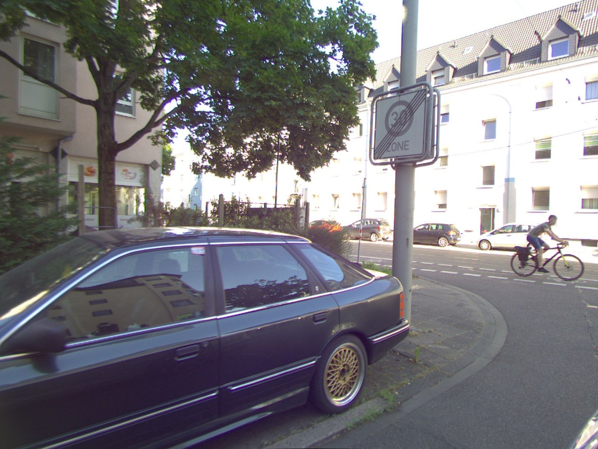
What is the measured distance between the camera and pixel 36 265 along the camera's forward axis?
7.88 ft

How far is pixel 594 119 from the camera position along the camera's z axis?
20364 mm

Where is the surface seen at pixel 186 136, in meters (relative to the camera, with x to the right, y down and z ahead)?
(-3.36, -2.53, 11.22)

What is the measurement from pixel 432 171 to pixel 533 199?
6.99m

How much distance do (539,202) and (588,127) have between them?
6907mm

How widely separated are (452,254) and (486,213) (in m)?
12.4

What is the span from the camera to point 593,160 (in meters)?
20.4

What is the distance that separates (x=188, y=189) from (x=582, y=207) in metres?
60.0

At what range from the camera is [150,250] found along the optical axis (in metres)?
2.28

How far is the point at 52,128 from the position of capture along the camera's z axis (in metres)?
11.4

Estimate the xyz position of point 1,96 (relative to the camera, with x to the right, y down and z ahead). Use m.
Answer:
(-3.54, -1.47, 4.57)

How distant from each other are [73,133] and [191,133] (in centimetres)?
441

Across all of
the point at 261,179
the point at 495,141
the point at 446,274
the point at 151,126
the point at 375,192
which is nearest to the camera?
the point at 151,126

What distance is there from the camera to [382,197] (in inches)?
1212

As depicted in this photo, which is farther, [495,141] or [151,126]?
[495,141]

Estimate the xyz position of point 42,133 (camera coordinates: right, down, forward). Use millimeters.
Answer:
(-8023, -2738, 11988)

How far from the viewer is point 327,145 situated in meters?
8.35

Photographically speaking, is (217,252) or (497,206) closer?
(217,252)

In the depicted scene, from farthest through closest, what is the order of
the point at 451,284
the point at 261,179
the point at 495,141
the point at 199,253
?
the point at 261,179, the point at 495,141, the point at 451,284, the point at 199,253

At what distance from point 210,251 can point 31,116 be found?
11454 millimetres

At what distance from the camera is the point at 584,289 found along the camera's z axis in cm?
828

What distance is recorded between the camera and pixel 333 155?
922 cm

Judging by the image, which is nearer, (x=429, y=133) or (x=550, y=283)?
(x=429, y=133)
